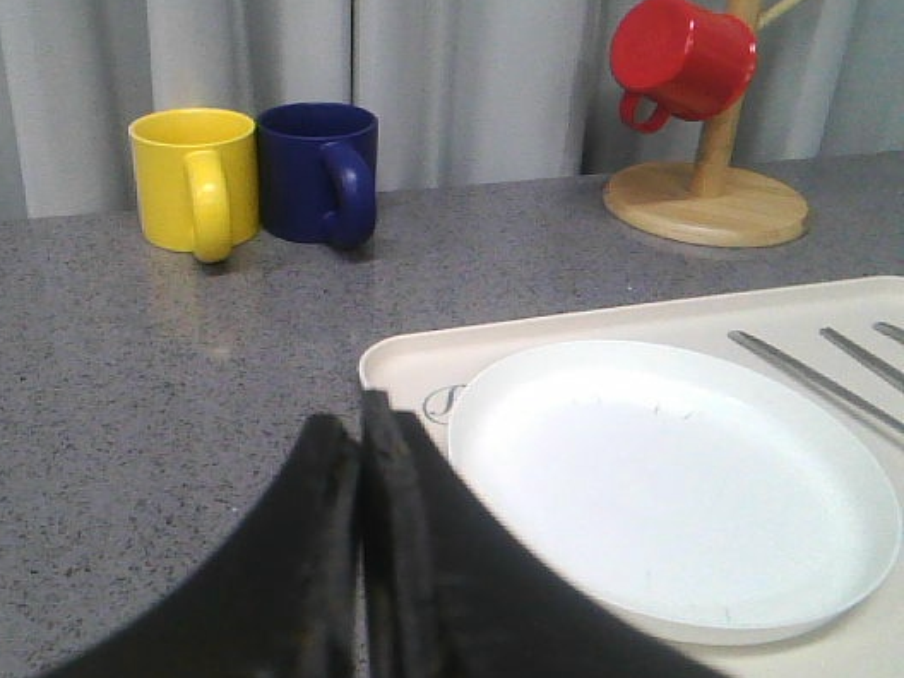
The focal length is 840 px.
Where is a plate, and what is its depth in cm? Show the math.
Pixel: (685, 487)
Edge pixels: (497, 363), (856, 602)
Size in the image = √((856 - 497)² + (602 - 363)²) = 431 px
Real size ≈ 18.1 cm
Distance from the camera = focal length × real size / size in the image = 840 × 18.1 / 431 = 35.3 cm
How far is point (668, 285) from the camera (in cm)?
54.8
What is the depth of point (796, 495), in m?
0.372
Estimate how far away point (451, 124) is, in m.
0.697
